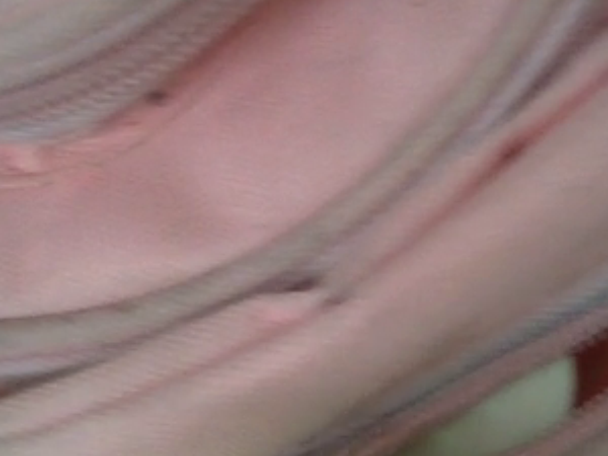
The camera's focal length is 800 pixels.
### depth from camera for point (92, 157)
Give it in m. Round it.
0.11 m

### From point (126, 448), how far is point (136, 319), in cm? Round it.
2 cm

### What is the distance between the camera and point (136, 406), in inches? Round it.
4 in

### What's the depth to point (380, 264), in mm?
103 mm

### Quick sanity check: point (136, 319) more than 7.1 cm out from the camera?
Yes

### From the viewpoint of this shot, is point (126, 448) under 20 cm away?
Yes

